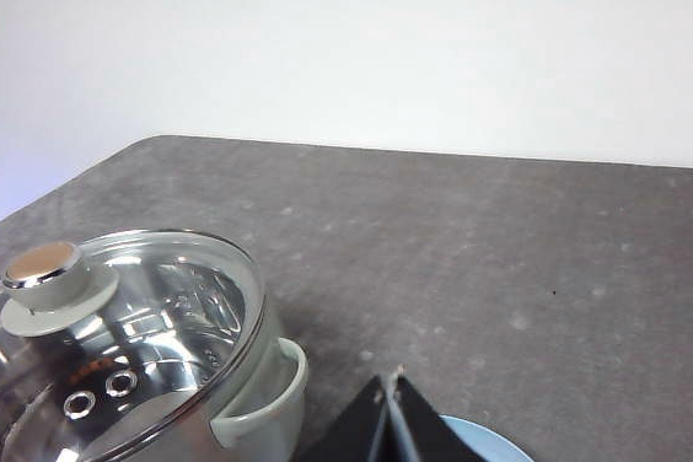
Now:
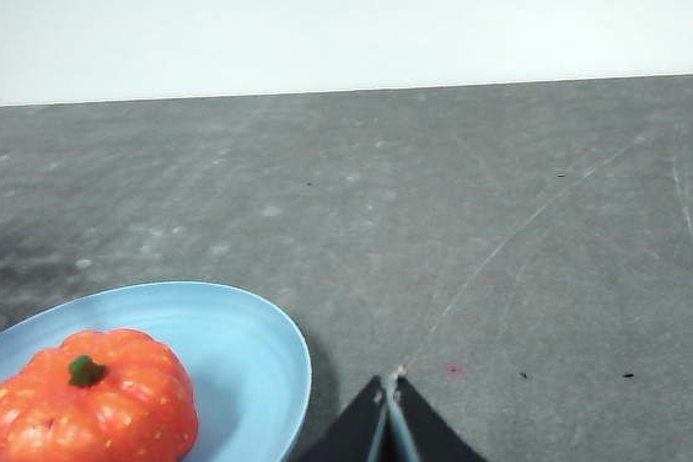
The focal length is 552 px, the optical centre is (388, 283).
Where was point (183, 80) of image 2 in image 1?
[431, 136]
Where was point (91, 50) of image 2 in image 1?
[356, 105]
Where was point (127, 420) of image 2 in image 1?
out of view
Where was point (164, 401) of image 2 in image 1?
out of view
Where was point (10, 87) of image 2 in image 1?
[284, 127]
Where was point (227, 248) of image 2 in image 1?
[483, 364]
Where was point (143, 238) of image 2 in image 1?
[410, 335]
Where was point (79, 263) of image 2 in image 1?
[362, 354]
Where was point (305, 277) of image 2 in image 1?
[557, 417]
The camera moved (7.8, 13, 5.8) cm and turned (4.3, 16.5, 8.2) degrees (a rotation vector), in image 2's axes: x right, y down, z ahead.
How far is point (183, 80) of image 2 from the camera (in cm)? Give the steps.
In image 1: (431, 136)
Lens distortion: small
With the camera's turn undone = (431, 136) rotated by (-4.3, -16.5, -8.2) degrees = (252, 184)
Shift in y = 184 - 80 = 104 px
Pixels from centre = 184 - 283 = -99 px
Depth = (focal length × move down - pixels from centre × move ahead) / shift = (552 × 13 - (-99) × 5.8) / 104 = (7176 - (-574.2)) / 104 = 7750.2 / 104 = 74.5 cm
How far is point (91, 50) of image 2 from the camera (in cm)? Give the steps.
In image 1: (356, 105)
Lens distortion: small
With the camera's turn undone = (356, 105) rotated by (-4.3, -16.5, -8.2) degrees = (168, 158)
Shift in y = 158 - 50 = 108 px
Pixels from centre = 158 - 283 = -125 px
Depth = (focal length × move down - pixels from centre × move ahead) / shift = (552 × 13 - (-125) × 5.8) / 108 = (7176 - (-725)) / 108 = 7901 / 108 = 73.2 cm
